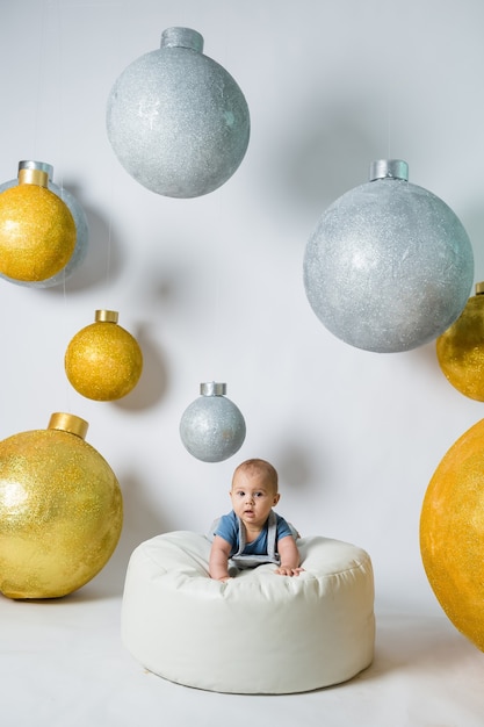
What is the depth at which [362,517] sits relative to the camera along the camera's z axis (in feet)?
9.78

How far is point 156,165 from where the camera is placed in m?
1.99

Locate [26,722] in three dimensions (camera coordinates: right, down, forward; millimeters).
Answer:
(-465, 773, 1735)

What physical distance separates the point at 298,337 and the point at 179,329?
0.46m

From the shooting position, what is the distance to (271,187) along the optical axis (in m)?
3.05

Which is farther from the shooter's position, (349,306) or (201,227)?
(201,227)

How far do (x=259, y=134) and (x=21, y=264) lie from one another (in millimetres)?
1174

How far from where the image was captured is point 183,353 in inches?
121

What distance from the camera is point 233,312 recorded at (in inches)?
120

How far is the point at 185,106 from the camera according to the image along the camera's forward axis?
6.41ft

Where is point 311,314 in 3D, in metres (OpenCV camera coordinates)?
(0.26, -0.19, 3.03)

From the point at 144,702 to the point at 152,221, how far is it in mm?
1804

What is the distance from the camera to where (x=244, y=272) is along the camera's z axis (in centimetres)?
306

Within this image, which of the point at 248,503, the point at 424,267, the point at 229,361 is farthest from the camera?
the point at 229,361

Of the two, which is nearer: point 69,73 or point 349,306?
point 349,306

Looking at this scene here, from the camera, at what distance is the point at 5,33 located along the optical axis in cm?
319

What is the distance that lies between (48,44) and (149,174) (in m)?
1.49

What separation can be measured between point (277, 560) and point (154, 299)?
118 centimetres

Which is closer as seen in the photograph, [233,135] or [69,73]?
[233,135]

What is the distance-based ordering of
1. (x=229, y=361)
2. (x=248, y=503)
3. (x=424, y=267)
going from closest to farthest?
(x=424, y=267) → (x=248, y=503) → (x=229, y=361)

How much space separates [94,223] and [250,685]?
6.08ft

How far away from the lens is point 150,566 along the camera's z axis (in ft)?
7.18

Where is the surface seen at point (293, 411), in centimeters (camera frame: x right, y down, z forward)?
(19, 18, 302)
